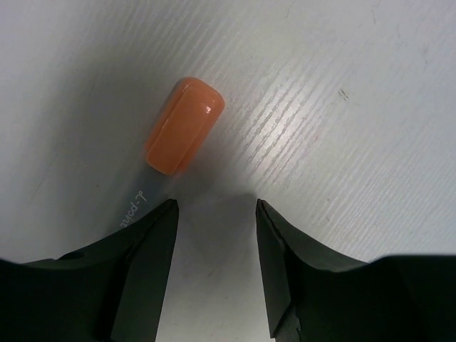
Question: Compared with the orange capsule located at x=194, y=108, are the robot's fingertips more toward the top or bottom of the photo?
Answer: bottom

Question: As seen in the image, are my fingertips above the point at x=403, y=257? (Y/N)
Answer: Y

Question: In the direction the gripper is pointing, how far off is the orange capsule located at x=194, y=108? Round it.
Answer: 2 cm

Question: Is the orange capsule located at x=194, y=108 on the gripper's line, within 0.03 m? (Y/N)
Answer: N

